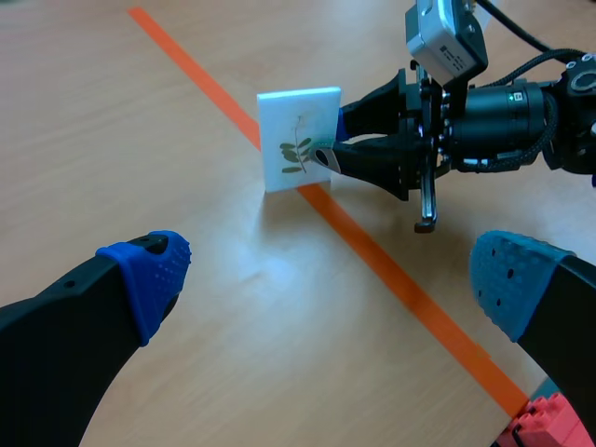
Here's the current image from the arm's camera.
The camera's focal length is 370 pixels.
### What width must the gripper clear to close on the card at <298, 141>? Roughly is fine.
2 inches

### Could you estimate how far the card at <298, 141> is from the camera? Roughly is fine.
11 inches

